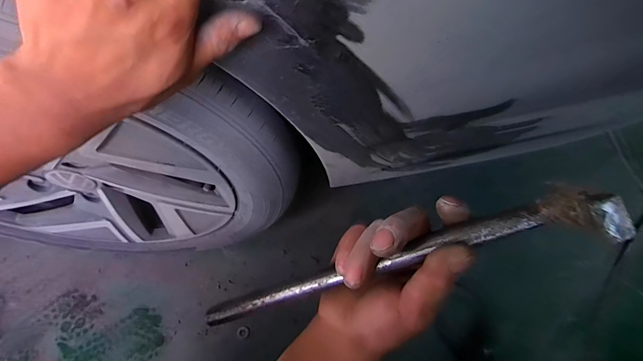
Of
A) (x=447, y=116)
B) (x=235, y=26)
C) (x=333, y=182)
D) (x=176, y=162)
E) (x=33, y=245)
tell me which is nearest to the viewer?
(x=235, y=26)

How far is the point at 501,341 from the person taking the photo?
0.820 m

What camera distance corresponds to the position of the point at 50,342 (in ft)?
2.359

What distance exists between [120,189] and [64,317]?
387 millimetres

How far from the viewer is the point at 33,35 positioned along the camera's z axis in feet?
0.656

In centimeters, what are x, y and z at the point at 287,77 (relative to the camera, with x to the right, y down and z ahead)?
(-2.8, -8.5, 30.0)

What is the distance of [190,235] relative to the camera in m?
0.694

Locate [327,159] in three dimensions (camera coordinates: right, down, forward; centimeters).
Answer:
(0.8, -2.6, 44.0)

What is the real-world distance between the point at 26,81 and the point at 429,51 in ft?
0.911

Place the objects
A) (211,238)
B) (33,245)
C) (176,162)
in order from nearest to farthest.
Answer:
(176,162), (211,238), (33,245)

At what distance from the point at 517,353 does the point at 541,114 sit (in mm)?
555

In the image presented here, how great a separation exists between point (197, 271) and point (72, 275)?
27.1 centimetres

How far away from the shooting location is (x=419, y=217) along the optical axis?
0.246 metres

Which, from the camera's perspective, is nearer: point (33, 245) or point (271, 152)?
point (271, 152)

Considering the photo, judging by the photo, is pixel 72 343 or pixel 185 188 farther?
pixel 72 343

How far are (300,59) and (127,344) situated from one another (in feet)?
2.286

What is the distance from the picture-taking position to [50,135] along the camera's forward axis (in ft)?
0.712

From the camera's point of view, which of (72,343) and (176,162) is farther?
(72,343)

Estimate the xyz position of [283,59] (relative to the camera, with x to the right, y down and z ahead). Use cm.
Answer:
(-2.9, -9.4, 28.2)

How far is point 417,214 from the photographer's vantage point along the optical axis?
25.0cm

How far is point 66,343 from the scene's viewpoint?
716 millimetres

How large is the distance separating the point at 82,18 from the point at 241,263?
63.4 cm

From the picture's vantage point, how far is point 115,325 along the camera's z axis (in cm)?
72.7
